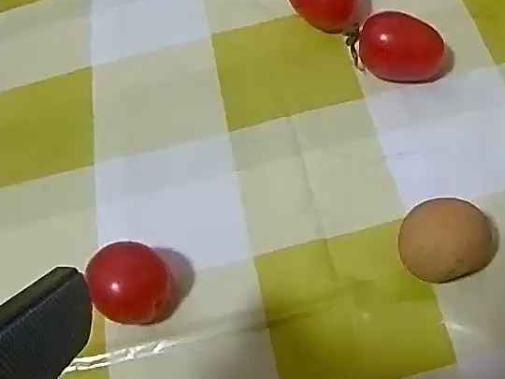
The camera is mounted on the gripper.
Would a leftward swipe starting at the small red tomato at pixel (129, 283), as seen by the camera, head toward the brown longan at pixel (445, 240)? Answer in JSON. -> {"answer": "no"}
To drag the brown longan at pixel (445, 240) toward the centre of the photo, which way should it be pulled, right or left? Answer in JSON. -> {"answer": "left"}
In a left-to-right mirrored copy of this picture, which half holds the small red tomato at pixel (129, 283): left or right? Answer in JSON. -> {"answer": "right"}
